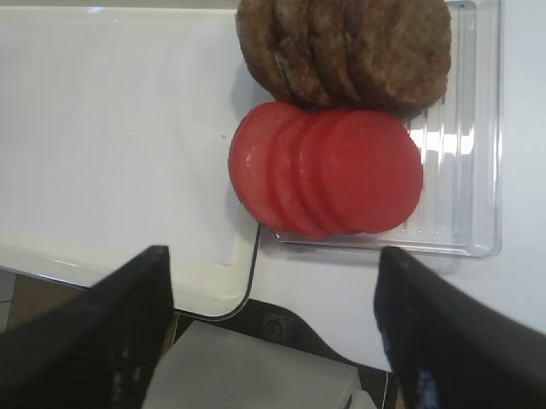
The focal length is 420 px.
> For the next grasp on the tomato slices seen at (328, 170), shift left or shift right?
right
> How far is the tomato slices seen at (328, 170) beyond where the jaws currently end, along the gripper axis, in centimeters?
13.2
